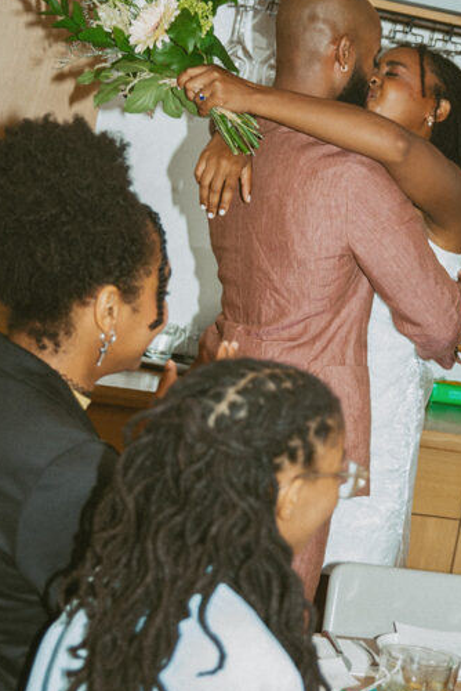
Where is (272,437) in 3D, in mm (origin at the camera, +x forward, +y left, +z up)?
(1230, -43, -92)

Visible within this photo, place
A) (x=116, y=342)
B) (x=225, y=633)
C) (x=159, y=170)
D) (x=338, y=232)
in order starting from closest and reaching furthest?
(x=225, y=633) < (x=116, y=342) < (x=338, y=232) < (x=159, y=170)

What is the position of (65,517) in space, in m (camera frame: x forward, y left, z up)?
(1.36, 0.18, -0.19)

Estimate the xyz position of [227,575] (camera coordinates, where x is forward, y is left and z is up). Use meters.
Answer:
(1.23, 0.00, -0.23)

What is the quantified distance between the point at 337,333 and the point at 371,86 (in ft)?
1.65

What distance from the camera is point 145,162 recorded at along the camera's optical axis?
3.49m

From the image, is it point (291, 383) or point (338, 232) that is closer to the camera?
point (291, 383)

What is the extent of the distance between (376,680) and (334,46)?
101cm

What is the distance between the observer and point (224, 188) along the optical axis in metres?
2.06

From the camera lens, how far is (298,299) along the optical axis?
78.4 inches

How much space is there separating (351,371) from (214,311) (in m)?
1.50

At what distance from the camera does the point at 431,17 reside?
3.08m

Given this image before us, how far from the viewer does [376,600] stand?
2064mm

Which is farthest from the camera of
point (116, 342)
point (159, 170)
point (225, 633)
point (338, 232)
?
point (159, 170)

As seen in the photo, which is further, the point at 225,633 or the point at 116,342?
the point at 116,342

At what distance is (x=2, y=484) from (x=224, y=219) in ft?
2.78

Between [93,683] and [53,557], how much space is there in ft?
0.73

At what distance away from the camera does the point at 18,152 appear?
160 centimetres

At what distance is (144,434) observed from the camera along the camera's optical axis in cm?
124

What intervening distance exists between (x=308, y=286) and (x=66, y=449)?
0.71 m

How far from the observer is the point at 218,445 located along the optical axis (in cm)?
120

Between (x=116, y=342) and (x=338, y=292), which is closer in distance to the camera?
(x=116, y=342)

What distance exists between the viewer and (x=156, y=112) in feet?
11.3
